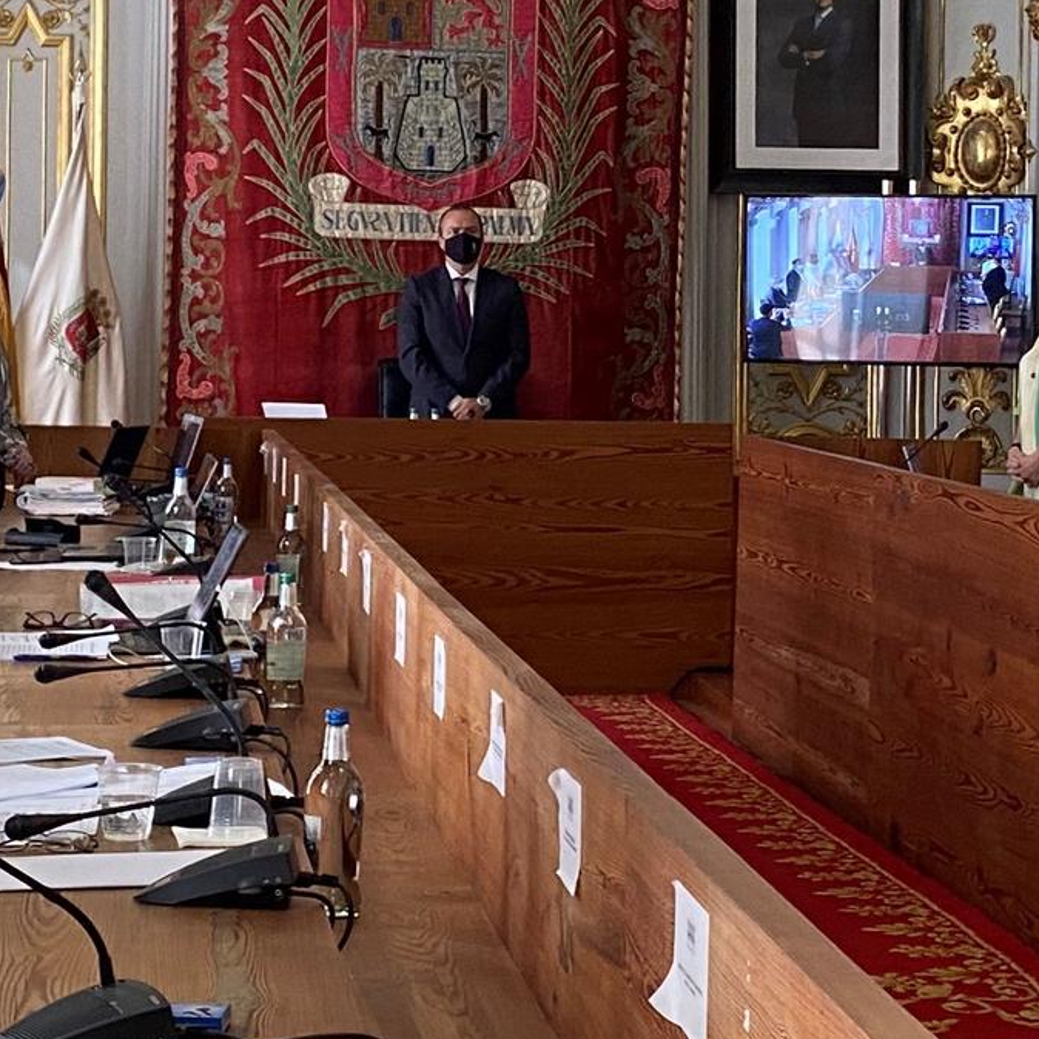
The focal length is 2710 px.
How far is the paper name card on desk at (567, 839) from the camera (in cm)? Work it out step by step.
Opposite edges: (562, 768), (572, 895)
Real size ≈ 10.4 cm
Apparent size = √((572 − 562)² + (895 − 768)²) = 127 px
Distance = focal length × real size ÷ apparent size = 2710 × 10.4 ÷ 127 = 221.9 cm
